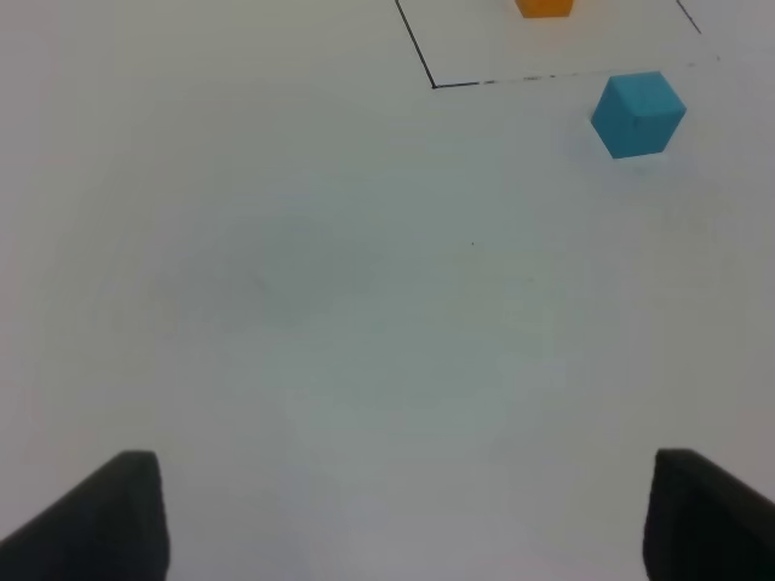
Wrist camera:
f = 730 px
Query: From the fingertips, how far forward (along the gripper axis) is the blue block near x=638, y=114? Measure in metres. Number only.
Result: 0.376
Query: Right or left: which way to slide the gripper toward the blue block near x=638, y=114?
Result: right
